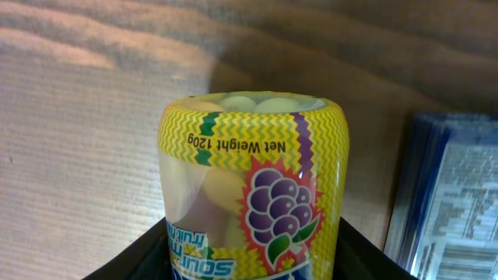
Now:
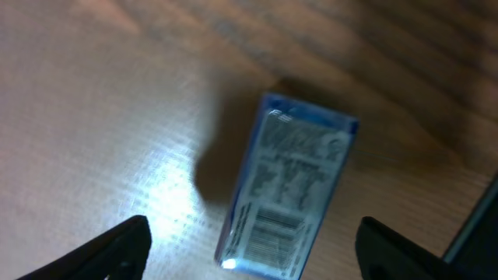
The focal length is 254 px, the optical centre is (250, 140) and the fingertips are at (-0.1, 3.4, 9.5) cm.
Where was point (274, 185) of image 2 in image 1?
[463, 220]
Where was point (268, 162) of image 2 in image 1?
[452, 198]
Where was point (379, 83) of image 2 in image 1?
out of view
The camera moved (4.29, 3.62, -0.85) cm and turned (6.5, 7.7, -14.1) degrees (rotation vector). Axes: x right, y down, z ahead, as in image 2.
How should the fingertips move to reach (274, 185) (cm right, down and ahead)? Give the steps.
Match in image 1: (463, 220)
Lens distortion: small
Corrected for the turn = (463, 220) rotated by (-6.5, -7.7, 14.1) degrees = (393, 288)
Disparity in x = 393 - 274 = 119 px
Pixels from centre = 393 - 250 = 143 px
Depth = (focal length * move right - pixels from centre * move ahead) / disparity = (254 * 4.29 - 143 * (-0.85)) / 119 = (1089.66 - (-121.55)) / 119 = 1211.21 / 119 = 10.2 cm
Right of the camera = (x - centre x) * depth / focal length = (274 - 250) * 10.2 / 254 = 1.0 cm
Down from the camera = (y - centre y) * depth / focal length = (185 - 140) * 10.2 / 254 = 1.8 cm
From the fingertips = (right, down, depth) - fingertips = (1.0, 1.8, 10.2) - (-0.1, 3.4, 9.5) = (1.1, -1.6, 0.7) cm
Is that point where the fingertips would close? maybe
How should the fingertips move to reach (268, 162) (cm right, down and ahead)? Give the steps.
Match in image 1: (452, 198)
Lens distortion: small
Corrected for the turn = (452, 198) rotated by (-6.5, -7.7, 14.1) degrees = (387, 264)
Disparity in x = 387 - 268 = 119 px
Pixels from centre = 387 - 250 = 137 px
Depth = (focal length * move right - pixels from centre * move ahead) / disparity = (254 * 4.29 - 137 * (-0.85)) / 119 = (1089.66 - (-116.45)) / 119 = 1206.11 / 119 = 10.1 cm
Right of the camera = (x - centre x) * depth / focal length = (268 - 250) * 10.1 / 254 = 0.7 cm
Down from the camera = (y - centre y) * depth / focal length = (162 - 140) * 10.1 / 254 = 0.9 cm
From the fingertips = (right, down, depth) - fingertips = (0.7, 0.9, 10.1) - (-0.1, 3.4, 9.5) = (0.8, -2.5, 0.6) cm
Is that point where the fingertips would close? no
